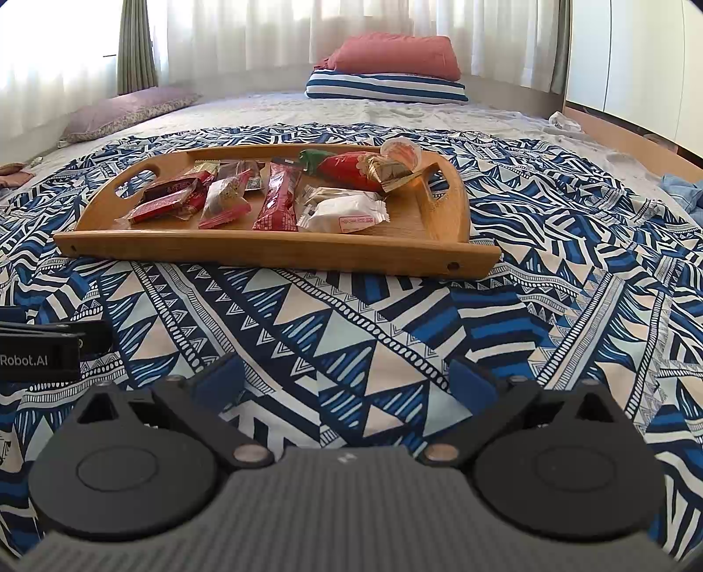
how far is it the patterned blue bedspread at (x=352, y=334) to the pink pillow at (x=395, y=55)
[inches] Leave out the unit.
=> 51.3
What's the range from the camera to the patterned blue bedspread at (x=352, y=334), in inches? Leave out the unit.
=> 6.6
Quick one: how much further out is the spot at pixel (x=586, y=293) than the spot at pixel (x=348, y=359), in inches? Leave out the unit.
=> 1.6
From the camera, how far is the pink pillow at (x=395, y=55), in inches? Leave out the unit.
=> 42.2
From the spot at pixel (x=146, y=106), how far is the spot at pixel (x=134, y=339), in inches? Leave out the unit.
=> 58.1
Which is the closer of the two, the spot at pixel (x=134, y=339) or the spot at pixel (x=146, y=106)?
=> spot at pixel (x=134, y=339)
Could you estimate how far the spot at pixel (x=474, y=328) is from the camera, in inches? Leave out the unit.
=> 6.8
